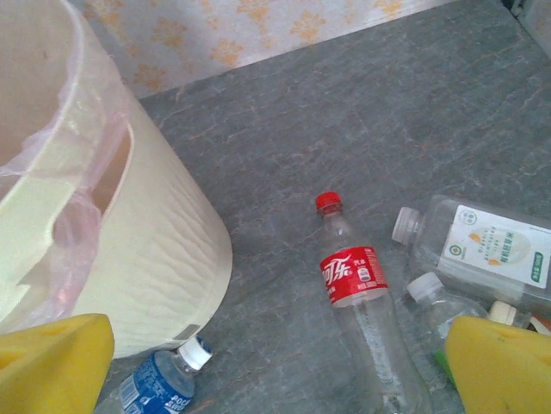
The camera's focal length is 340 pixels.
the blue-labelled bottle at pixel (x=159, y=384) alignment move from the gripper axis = Left 12 cm, then down 23 cm
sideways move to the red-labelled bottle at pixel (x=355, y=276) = Right 7 cm
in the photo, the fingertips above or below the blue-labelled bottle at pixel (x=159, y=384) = Above
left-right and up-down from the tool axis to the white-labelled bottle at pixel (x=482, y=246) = Right 20 cm, then down 11 cm
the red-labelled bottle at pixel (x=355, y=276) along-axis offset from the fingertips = 20 cm
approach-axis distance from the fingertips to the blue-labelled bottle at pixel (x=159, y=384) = 15 cm
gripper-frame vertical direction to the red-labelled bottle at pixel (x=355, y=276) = Down
